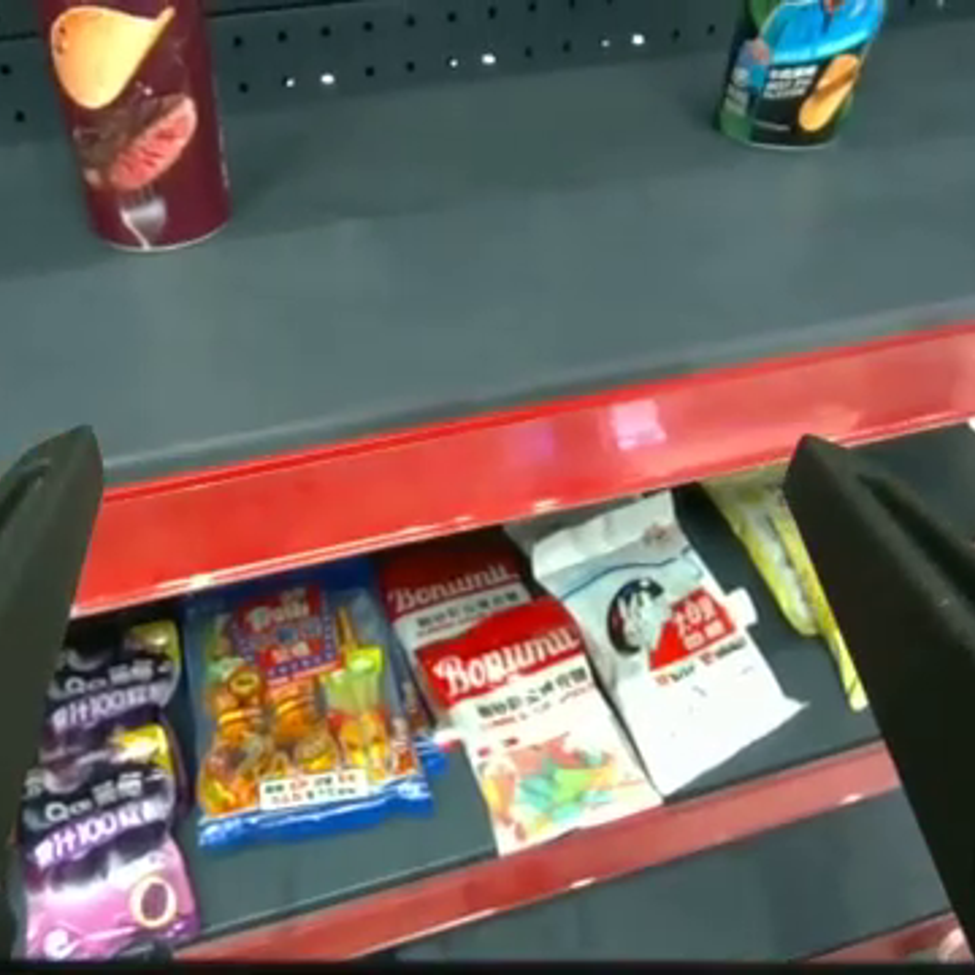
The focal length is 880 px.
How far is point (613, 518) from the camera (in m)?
0.688
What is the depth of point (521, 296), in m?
0.338
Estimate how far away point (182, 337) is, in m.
0.327
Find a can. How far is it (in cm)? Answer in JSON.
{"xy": [128, 44], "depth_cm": 31.3}
